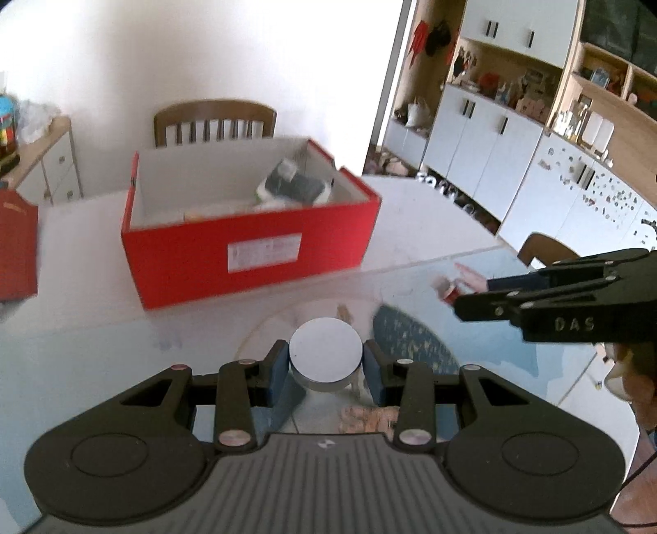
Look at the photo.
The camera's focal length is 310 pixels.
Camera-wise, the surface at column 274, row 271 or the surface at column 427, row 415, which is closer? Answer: the surface at column 427, row 415
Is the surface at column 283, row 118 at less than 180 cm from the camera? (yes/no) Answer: yes
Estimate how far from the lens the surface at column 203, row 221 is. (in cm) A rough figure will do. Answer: about 25 cm
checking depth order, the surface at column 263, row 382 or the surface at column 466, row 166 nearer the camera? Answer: the surface at column 263, row 382
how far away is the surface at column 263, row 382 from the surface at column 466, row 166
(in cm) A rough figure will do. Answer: about 251 cm
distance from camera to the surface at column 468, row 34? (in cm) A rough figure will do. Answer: about 167 cm
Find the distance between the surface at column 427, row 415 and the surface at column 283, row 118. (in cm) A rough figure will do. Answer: about 125 cm
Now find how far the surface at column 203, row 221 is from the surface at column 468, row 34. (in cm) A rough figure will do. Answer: about 263 cm
